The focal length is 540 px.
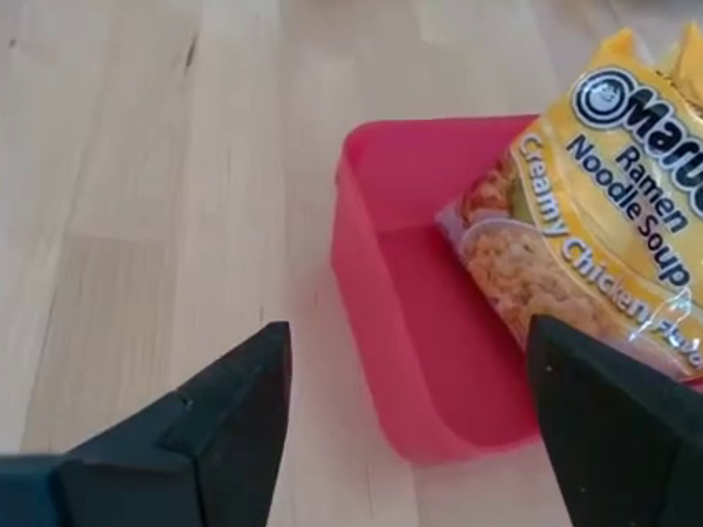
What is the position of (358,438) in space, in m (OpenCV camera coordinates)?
(0.002, 0.067, 0.209)

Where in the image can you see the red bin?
(393,351)

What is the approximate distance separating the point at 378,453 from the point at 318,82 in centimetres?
20.3

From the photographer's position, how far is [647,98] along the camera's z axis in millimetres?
199

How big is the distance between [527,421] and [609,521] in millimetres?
155

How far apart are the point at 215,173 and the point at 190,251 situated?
4.5 centimetres

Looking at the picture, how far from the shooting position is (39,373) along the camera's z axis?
0.638 ft

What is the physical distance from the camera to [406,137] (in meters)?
0.22

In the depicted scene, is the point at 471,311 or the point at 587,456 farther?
the point at 471,311

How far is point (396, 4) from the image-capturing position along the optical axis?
1.188 feet

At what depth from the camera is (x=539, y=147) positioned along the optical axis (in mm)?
221

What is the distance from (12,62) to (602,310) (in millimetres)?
293

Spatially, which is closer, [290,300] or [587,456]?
[587,456]

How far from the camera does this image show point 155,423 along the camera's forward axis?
0.07 m

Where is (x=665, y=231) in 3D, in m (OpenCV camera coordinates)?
(0.109, -0.011, 0.188)

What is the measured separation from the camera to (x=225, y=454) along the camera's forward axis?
0.218 feet

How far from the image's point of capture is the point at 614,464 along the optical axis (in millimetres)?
78

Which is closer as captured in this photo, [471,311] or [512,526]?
[512,526]
